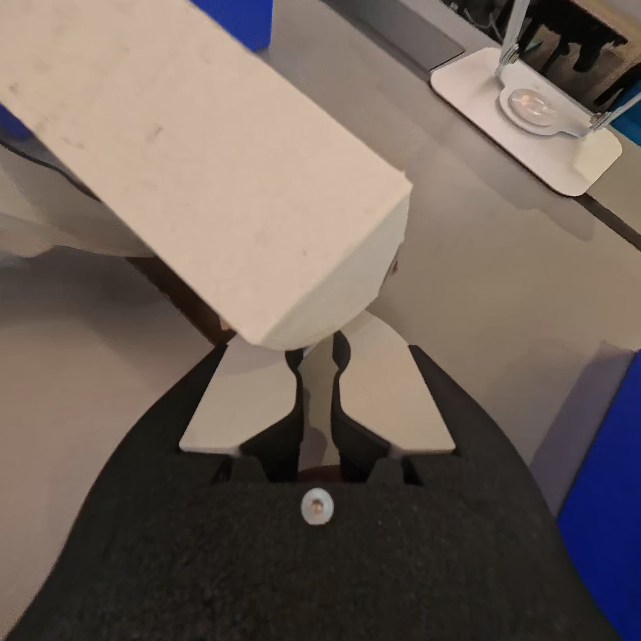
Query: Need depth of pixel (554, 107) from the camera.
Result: Around 34.0 centimeters.
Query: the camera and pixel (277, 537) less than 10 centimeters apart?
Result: Yes.
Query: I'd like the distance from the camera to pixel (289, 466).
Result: Around 16.5 centimeters.
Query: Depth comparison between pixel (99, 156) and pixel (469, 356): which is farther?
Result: Pixel (469, 356).
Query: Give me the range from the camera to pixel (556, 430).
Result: Around 20.3 centimeters.
